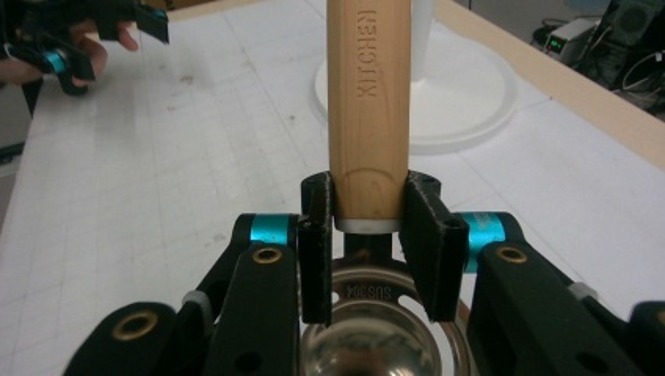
depth to pixel (126, 154) (millimeters)	323
distance from pixel (126, 154) to pixel (383, 141) (millimeters)	307
camera range to pixel (512, 270) (millimeters)	63
depth to pixel (383, 141) (millimeters)	101
pixel (176, 223) depth (millimeters)	266
pixel (176, 293) range from camera (millimeters)	230
